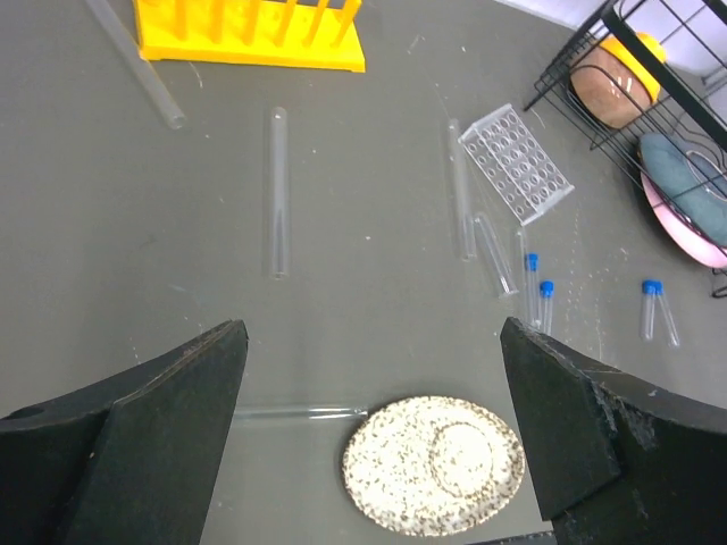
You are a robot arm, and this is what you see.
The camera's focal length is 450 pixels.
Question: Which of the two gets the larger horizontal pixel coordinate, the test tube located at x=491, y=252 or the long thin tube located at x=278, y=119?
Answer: The test tube

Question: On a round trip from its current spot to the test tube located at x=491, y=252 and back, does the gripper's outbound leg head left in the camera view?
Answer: No

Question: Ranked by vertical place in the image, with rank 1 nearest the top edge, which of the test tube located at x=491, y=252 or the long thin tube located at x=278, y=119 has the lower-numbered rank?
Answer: The long thin tube

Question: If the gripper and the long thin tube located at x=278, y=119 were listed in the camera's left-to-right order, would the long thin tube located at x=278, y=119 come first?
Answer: Yes

